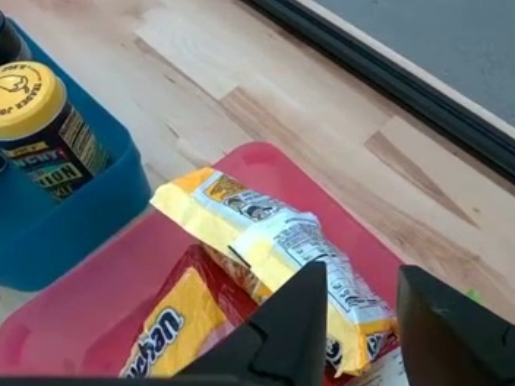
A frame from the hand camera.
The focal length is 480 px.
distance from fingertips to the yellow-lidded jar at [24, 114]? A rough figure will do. approx. 23 centimeters
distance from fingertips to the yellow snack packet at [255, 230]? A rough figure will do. approx. 10 centimeters
